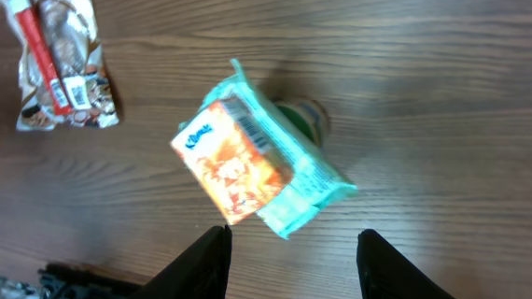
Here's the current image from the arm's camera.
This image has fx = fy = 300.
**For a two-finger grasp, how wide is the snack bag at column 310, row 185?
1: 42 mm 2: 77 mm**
2

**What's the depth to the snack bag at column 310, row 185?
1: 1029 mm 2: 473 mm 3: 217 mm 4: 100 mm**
3

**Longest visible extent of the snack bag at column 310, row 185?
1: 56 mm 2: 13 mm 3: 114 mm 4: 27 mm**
3

